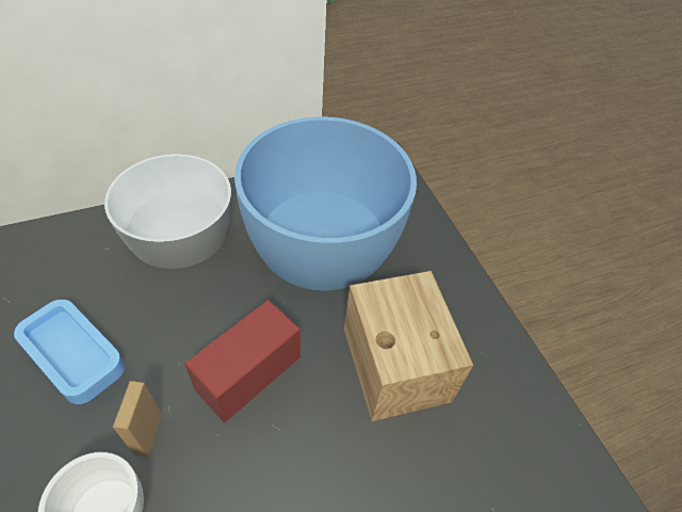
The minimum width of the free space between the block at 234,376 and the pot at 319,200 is 0.039 m.
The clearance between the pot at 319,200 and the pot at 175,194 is 0.010 m.
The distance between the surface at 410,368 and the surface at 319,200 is 0.240 m.
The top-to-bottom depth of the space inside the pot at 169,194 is 0.042 m.
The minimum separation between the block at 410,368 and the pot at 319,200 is 0.028 m.
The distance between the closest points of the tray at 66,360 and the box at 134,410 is 0.041 m.
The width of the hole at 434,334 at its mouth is 0.007 m.
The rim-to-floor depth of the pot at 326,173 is 0.083 m.
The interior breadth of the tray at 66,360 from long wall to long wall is 0.034 m.
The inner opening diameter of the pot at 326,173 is 0.147 m.
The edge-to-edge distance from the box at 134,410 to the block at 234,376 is 0.029 m.
